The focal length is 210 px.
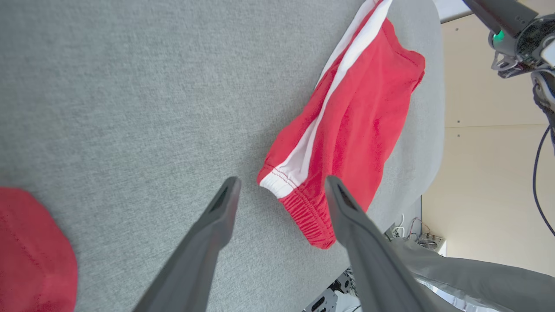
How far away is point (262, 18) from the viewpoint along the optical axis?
182 mm

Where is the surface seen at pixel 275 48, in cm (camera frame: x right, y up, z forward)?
(-0.1, 9.1, 19.2)

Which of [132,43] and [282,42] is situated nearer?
[132,43]

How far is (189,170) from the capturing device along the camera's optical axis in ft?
0.517

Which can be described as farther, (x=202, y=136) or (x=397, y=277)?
(x=202, y=136)

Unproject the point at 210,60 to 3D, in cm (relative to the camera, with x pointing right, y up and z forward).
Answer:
(-4.9, 6.7, 16.1)

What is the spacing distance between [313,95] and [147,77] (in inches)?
5.91

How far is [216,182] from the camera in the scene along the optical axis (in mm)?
170

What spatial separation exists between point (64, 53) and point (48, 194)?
7.8 cm

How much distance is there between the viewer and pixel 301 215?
19.8cm

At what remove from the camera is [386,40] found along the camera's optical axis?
308 millimetres

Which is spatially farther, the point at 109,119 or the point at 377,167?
the point at 377,167

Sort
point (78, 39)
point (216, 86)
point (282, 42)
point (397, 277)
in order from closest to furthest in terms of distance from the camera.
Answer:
point (397, 277) → point (78, 39) → point (216, 86) → point (282, 42)

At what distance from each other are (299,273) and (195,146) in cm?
17.3

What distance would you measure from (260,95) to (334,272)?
0.233 m

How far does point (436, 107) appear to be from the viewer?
18.10 inches

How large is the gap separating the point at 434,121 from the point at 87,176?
562 millimetres

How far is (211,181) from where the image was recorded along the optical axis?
168 mm

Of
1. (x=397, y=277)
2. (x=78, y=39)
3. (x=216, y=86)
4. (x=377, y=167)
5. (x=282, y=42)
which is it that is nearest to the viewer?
(x=397, y=277)

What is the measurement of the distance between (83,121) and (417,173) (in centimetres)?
48.3

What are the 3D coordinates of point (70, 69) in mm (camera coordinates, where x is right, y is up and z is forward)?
(-116, 45, 115)

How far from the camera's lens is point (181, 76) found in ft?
0.490

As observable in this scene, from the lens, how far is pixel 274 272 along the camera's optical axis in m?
0.207
